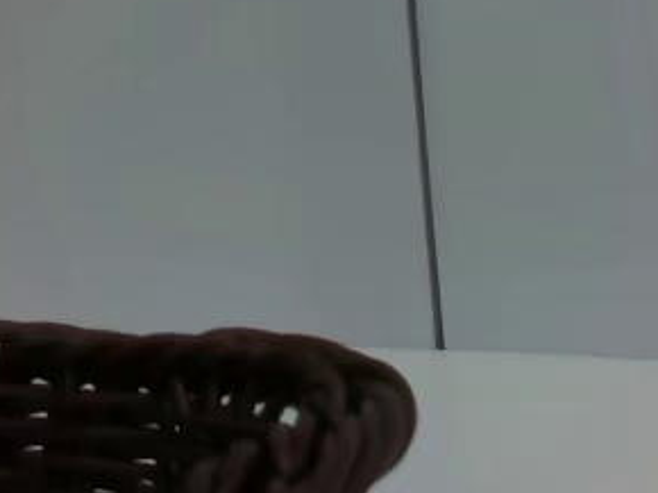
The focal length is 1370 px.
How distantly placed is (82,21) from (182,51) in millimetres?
53

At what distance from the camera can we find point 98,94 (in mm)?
670

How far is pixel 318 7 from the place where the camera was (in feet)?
2.034

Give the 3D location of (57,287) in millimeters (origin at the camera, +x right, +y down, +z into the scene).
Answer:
(-140, 21, 715)

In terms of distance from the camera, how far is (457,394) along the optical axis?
63.3 cm

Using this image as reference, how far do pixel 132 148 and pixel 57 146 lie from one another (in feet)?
0.136

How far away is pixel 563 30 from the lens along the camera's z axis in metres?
0.589

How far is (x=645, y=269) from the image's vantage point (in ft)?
2.026

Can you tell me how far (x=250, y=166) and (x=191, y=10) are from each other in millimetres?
80

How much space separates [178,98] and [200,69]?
20 millimetres

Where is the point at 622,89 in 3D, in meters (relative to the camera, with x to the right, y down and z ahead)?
(0.127, -0.068, 0.591)

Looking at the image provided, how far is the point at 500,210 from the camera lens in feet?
2.061

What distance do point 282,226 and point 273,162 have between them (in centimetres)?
3.2

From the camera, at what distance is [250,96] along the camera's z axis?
646 mm

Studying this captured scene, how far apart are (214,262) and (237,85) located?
0.305 feet

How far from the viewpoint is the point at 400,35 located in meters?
0.613

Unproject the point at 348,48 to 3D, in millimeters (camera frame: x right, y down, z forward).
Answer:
(9, -90, 623)

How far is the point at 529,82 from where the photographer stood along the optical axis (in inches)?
23.72
